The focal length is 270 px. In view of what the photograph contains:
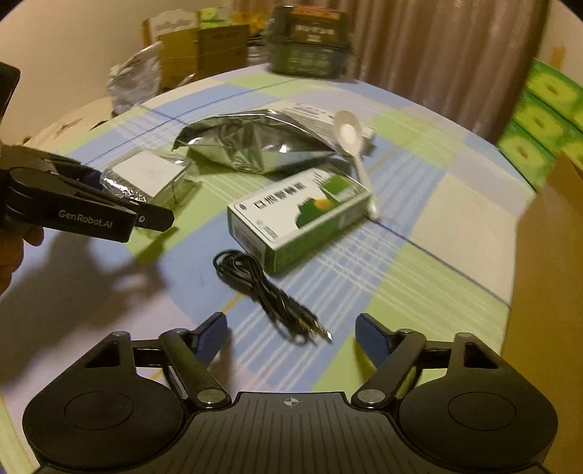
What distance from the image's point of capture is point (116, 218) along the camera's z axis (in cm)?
13.0

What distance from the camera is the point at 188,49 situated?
854mm

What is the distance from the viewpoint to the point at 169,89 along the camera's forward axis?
3.222 ft

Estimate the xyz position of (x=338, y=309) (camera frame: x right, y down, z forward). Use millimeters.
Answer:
(33, 39, 184)

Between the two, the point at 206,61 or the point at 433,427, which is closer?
the point at 433,427

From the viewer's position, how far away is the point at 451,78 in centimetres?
96.4

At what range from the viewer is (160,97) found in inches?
16.23

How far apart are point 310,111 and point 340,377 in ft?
1.054

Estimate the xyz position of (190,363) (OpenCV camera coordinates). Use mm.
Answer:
(-29, 32, 71)

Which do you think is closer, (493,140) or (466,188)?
(466,188)

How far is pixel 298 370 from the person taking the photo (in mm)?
154

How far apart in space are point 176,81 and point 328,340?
1264 millimetres

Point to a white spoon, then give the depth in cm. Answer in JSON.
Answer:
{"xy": [352, 134], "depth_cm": 30.2}

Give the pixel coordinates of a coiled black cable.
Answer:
[255, 276]

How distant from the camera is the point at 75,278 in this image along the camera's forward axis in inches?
6.76

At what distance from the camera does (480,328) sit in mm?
179

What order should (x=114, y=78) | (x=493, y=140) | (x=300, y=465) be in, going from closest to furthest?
1. (x=300, y=465)
2. (x=114, y=78)
3. (x=493, y=140)

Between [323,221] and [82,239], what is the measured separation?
8.43 inches

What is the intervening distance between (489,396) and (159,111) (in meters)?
0.495
